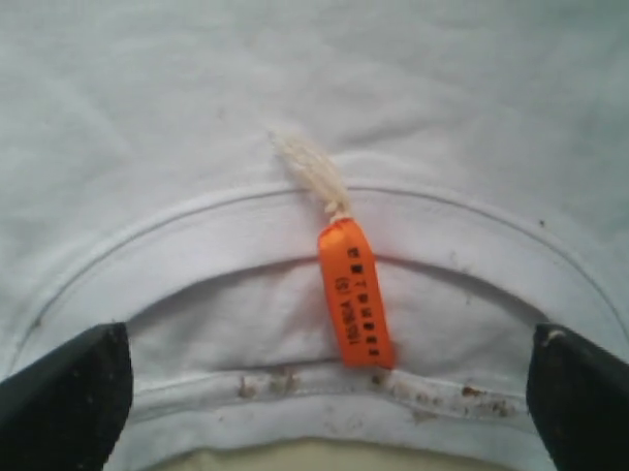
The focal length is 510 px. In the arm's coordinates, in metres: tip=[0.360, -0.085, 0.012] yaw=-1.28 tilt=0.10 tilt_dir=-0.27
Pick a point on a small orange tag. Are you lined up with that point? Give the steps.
Small orange tag: at (354, 300)
Where the gripper would land: (332, 331)
Error right in the image ≈ 0.005 m
Error up in the image ≈ 0.010 m
Image right, in the arm's axes = (cos(yaw), sin(yaw)) = (cos(-1.28), sin(-1.28)) = (0.287, -0.958)
Image up, in the arm's axes = (-sin(yaw), cos(yaw)) = (0.958, 0.287)
Move = error right × image right + error up × image up = 0.005 × (0.287, -0.958) + 0.010 × (0.958, 0.287) = (0.011, -0.002) m
Target = tip + move = (0.360, -0.085) + (0.011, -0.002) = (0.371, -0.087) m
Length of the move = √(0.011² + (-0.002)²) = 0.011 m
Lined up (within 0.02 m)? 0.011 < 0.02, so yes
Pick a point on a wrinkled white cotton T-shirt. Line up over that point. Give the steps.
Wrinkled white cotton T-shirt: at (488, 128)
Where the gripper would land: (332, 331)
Error right in the image ≈ 0.041 m
Error up in the image ≈ 0.051 m
Image right, in the arm's axes = (cos(yaw), sin(yaw)) = (cos(-1.28), sin(-1.28)) = (0.287, -0.958)
Image up, in the arm's axes = (-sin(yaw), cos(yaw)) = (0.958, 0.287)
Move = error right × image right + error up × image up = 0.041 × (0.287, -0.958) + 0.051 × (0.958, 0.287) = (0.061, -0.025) m
Target = tip + move = (0.360, -0.085) + (0.061, -0.025) = (0.421, -0.110) m
Length of the move = √(0.061² + (-0.025)²) = 0.066 m
Lined up before moving (within 0.02 m)? 0.066 ≥ 0.02, so no
